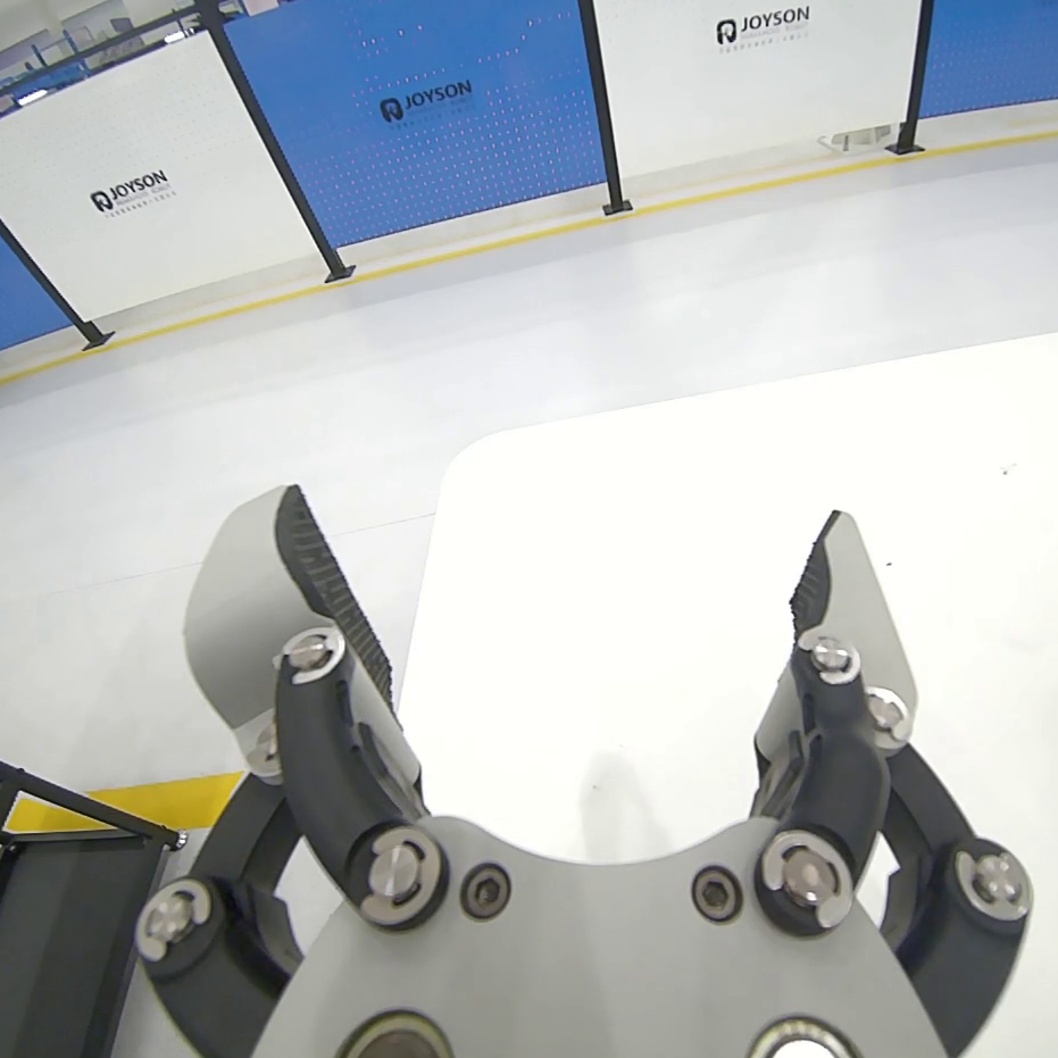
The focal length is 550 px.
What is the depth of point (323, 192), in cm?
226.4
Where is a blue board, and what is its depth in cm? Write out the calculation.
Pixel: (419, 93)
Opposite edges: (273, 128), (585, 51)
Size in pixels = sqrt((585 - 273)^2 + (128 - 51)^2) = 321 px
Physical size: about 127.9 cm
Distance = focal length * physical size / size in pixels = 550 * 127.9 / 321 = 219.1 cm
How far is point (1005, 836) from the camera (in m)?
0.212
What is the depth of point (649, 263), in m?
2.141
